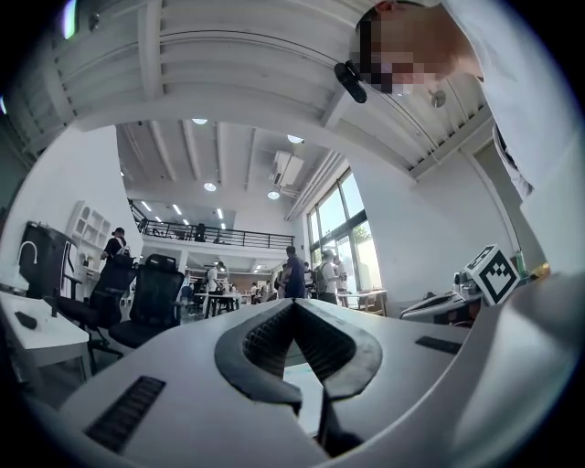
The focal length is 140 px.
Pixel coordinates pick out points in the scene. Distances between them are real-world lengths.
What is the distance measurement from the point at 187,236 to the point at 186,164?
374.4cm

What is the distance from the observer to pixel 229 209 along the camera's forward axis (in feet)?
24.16

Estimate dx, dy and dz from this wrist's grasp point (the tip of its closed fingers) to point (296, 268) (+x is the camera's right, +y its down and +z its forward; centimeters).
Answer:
(5.1, 70.2, 262.1)

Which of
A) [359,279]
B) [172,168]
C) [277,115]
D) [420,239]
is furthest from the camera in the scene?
[172,168]

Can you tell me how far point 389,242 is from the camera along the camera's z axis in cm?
269.4

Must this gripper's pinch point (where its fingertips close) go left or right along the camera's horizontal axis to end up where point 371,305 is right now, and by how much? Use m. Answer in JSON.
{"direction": "right", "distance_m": 1.584}

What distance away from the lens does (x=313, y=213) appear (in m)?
7.13

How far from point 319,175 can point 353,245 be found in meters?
3.29

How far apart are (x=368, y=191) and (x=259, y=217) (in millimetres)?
6152

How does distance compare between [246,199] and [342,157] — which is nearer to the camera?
[342,157]

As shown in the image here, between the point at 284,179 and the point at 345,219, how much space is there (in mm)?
3426

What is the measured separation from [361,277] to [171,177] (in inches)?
397.33

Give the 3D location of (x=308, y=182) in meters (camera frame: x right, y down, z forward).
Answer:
(0.681, -2.260, 6.106)

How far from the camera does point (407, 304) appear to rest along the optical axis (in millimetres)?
1931

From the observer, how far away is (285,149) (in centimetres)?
547.8

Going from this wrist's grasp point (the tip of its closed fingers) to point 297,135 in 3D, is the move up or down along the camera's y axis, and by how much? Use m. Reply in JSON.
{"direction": "up", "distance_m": 1.176}

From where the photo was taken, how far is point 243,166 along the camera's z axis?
651.3cm

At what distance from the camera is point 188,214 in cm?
754.6

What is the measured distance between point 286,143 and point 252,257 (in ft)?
18.37

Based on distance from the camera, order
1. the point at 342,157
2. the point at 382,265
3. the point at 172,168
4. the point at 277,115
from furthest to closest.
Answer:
the point at 172,168 > the point at 342,157 > the point at 382,265 > the point at 277,115

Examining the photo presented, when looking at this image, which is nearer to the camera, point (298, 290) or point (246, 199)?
point (298, 290)

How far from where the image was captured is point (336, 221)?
17.111 feet

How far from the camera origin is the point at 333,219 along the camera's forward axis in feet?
17.87

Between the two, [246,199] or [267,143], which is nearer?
[267,143]

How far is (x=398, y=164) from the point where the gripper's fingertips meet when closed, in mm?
2878

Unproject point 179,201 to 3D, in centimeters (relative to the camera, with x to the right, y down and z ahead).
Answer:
(-629.6, -164.1, 621.2)

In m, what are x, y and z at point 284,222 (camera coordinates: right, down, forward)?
(-0.563, -0.543, 8.534)
